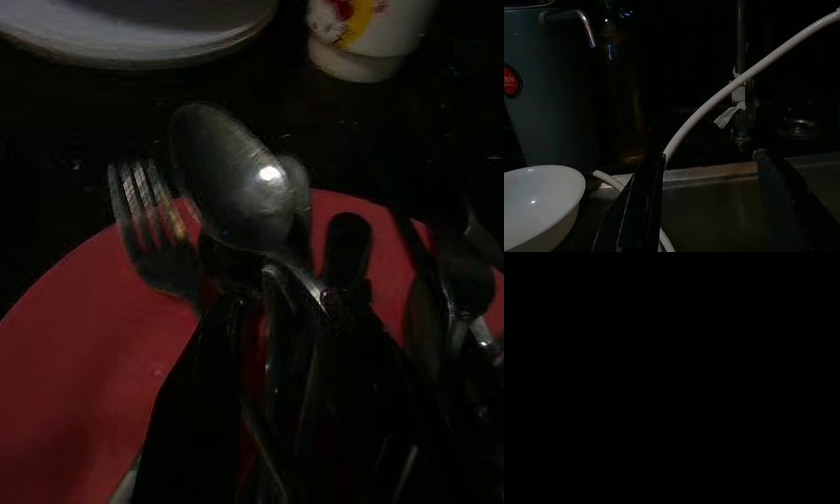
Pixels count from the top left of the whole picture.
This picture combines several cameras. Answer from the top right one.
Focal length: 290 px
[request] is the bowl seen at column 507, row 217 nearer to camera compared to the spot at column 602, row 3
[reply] yes
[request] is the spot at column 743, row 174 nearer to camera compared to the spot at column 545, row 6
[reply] no
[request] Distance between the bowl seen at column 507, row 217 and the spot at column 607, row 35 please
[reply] around 11.0 inches
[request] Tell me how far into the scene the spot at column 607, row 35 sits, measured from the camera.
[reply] around 17.8 inches
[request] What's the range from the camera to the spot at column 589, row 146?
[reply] around 19.2 inches
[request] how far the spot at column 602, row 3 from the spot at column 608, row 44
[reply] around 2.4 inches
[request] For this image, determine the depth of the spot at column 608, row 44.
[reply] around 17.9 inches
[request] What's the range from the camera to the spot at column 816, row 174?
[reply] around 19.1 inches
